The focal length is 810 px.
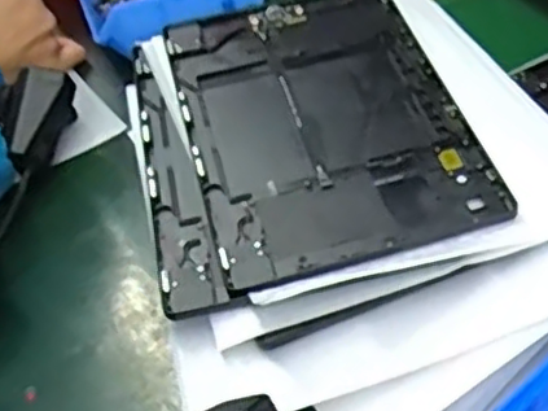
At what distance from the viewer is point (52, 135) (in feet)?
1.842

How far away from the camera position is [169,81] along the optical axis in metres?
0.535

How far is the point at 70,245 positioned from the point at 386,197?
20.3cm

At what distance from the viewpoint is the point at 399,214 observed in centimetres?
42.6

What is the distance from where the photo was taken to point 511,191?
1.379 feet

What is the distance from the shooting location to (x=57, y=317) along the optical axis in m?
0.470

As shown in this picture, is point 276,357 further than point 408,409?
Yes

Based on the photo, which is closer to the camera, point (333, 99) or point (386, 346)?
point (386, 346)

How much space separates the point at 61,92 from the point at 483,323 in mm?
322

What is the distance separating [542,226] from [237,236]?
0.519 ft

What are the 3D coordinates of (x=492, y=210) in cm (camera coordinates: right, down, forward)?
(11.4, 0.3, 41.6)

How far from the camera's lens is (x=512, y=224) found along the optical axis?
1.344 ft

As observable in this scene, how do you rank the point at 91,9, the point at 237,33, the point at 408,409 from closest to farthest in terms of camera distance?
the point at 408,409
the point at 237,33
the point at 91,9

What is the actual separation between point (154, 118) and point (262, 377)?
0.195 meters

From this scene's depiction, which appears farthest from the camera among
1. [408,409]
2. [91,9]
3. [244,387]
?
[91,9]

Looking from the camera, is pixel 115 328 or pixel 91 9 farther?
pixel 91 9

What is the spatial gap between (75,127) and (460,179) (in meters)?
0.285

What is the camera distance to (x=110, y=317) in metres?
0.460

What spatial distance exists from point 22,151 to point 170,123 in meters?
0.102

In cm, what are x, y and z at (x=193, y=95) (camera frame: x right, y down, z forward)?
(-4.9, -6.8, 51.6)

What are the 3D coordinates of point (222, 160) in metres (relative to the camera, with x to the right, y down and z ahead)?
(-0.029, -0.026, 0.469)

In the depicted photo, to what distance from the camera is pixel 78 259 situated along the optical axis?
0.503m

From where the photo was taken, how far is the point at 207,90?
1.711 feet
